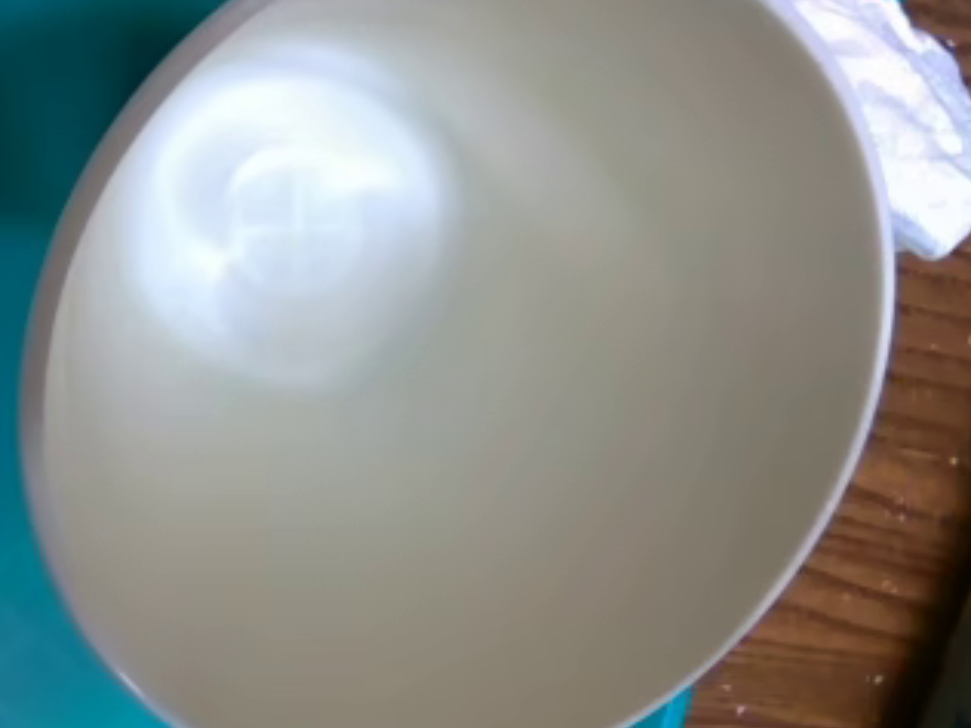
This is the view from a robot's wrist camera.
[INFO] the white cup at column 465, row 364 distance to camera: 13.1 centimeters.
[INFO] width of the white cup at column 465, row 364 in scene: 7.3 centimeters.
